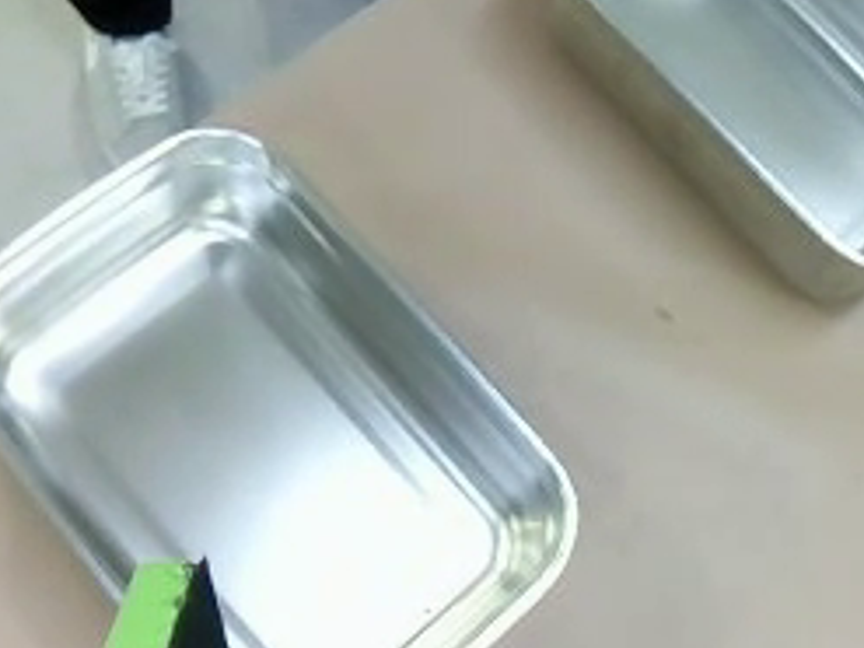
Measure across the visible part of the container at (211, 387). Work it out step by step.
Physical size ~ 13.3 cm
Edges: (100, 573), (415, 306)
Size in the image = sqrt((415 - 100)**2 + (573 - 306)**2) = 413 px
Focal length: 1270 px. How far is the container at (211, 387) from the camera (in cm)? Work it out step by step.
Depth = focal length * physical size / size in the image = 1270 * 13.3 / 413 = 40.9 cm
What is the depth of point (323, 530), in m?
0.416
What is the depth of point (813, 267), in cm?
46.0
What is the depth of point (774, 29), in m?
0.532
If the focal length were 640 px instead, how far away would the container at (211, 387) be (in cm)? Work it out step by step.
Depth = focal length * physical size / size in the image = 640 * 13.3 / 413 = 20.6 cm
